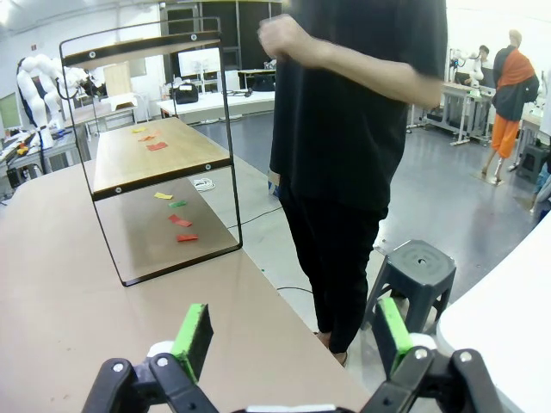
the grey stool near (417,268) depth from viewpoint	107.5cm
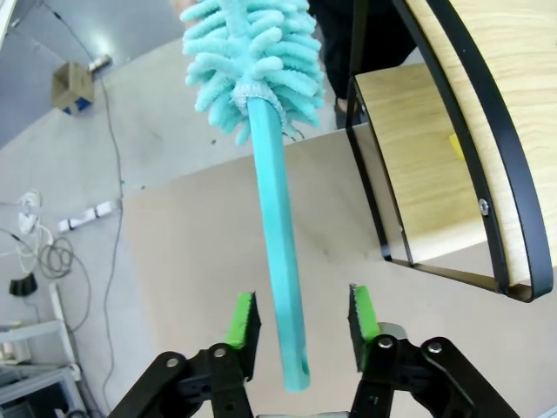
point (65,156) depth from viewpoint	159.5cm
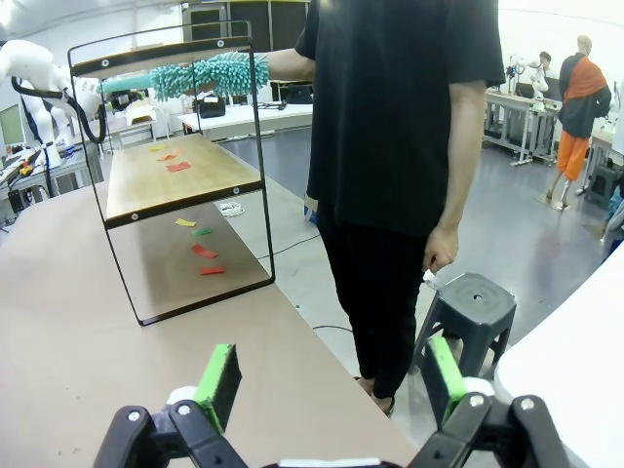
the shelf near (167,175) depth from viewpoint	48.4cm
